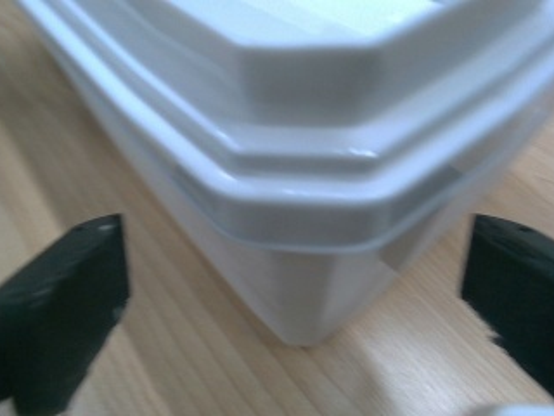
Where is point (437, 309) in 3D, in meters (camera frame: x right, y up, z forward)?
(0.069, -0.044, 0.165)

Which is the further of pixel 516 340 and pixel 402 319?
pixel 402 319

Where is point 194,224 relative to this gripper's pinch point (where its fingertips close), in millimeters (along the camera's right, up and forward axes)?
(-42, -1, 59)

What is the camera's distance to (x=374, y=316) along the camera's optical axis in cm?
16.4

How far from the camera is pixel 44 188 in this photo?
0.695 feet

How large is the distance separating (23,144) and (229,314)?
178 mm

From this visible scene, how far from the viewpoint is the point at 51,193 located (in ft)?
0.687

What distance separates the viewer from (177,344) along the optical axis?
0.161 meters

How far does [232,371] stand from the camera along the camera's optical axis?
0.154 meters

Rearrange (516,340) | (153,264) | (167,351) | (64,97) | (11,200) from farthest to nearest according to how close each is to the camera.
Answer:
1. (64,97)
2. (11,200)
3. (153,264)
4. (167,351)
5. (516,340)

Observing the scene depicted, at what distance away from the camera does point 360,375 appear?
0.498 ft

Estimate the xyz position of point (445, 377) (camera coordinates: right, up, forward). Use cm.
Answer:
(6.6, -6.6, 15.0)

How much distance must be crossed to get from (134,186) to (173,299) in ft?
0.242

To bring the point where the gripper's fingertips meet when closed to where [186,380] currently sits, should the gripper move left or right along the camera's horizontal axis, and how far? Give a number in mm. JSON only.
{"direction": "left", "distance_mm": 41}

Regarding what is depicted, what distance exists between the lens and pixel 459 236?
0.182 meters

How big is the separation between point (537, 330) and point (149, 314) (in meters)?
0.146

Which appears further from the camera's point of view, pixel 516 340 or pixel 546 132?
pixel 546 132

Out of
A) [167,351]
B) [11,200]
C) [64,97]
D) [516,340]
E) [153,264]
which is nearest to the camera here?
[516,340]

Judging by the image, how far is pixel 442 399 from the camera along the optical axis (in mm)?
146

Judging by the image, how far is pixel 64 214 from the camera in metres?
0.202

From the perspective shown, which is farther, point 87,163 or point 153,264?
point 87,163

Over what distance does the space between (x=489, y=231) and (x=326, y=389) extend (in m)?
0.097

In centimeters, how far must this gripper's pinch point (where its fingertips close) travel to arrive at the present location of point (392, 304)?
8.0

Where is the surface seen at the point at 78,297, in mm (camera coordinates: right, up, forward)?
(-36, -16, 67)

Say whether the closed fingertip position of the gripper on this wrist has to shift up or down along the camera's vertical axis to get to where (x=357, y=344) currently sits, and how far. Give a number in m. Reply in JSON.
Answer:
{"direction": "down", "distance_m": 0.050}

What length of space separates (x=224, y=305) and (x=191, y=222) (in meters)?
0.041
